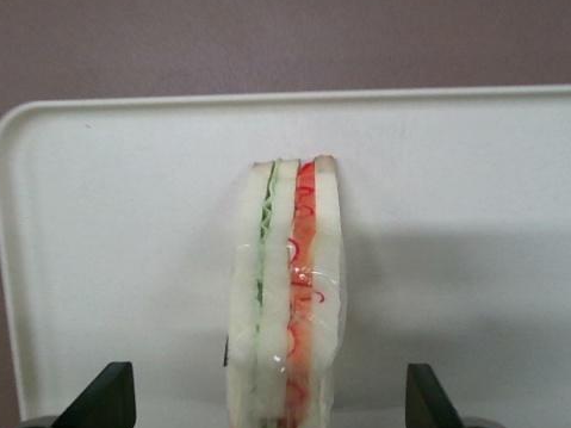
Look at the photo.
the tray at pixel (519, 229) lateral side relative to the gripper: Right
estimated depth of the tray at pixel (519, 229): 263 mm
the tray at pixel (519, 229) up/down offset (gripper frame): Up by 31 mm
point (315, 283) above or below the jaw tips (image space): Above
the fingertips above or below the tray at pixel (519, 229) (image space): Below
